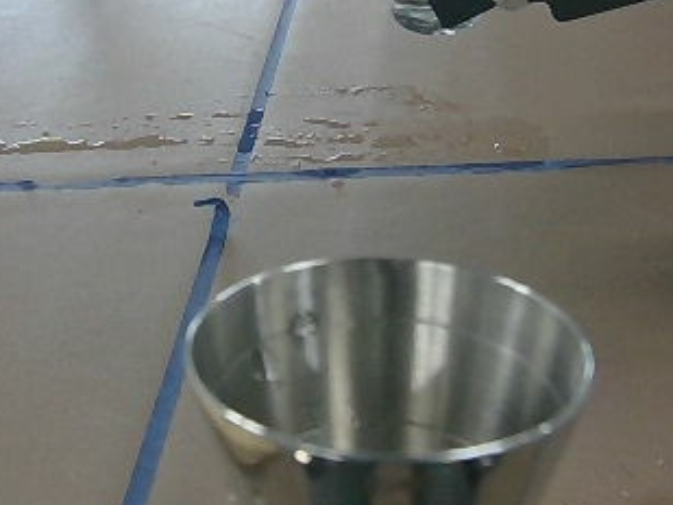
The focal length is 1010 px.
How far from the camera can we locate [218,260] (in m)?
0.55

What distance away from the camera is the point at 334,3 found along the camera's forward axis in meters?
0.83

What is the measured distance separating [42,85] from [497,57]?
340 millimetres

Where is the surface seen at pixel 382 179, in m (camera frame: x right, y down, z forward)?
(0.027, -0.043, 0.600)

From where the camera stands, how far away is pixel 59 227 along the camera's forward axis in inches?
23.37

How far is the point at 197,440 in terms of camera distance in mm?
445

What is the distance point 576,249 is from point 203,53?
36.8cm

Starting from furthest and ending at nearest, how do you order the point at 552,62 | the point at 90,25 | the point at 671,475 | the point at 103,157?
the point at 90,25
the point at 552,62
the point at 103,157
the point at 671,475

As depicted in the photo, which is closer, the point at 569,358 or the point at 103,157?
the point at 569,358

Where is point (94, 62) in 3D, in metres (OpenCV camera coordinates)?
(-0.190, -0.149, 0.780)

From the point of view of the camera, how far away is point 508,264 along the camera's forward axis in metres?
0.52

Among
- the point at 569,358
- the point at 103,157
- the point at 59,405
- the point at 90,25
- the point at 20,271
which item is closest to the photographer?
the point at 569,358

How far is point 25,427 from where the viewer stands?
462mm

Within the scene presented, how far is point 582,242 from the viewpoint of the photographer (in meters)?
0.53

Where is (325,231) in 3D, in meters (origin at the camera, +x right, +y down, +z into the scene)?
(-0.006, -0.012, 0.562)

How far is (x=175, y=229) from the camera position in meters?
0.58

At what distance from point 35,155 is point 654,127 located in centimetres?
39.7

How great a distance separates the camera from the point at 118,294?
0.54 meters

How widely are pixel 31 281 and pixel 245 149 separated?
165 mm

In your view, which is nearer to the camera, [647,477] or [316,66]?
[647,477]

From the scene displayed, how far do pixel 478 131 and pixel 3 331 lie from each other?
1.004 feet

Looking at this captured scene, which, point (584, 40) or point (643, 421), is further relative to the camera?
point (584, 40)

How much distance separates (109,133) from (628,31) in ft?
1.23
